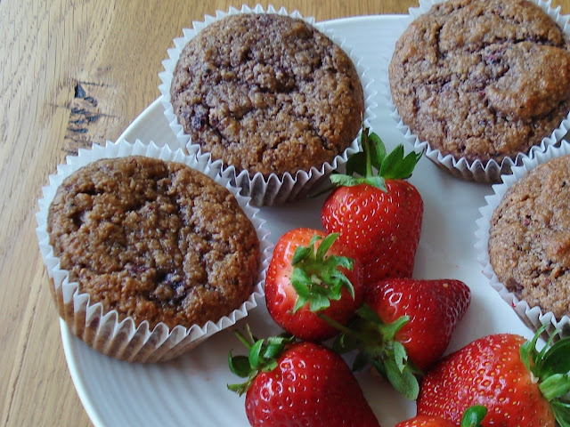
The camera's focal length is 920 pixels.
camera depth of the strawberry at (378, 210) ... 11.3 inches
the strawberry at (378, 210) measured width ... 1.3 inches
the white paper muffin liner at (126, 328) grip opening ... 2.7 inches
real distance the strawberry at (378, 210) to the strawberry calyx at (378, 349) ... 1.7 inches
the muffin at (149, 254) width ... 2.8 inches
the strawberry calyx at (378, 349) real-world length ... 1.4 inches
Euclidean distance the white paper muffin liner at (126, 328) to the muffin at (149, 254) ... 0.9 inches
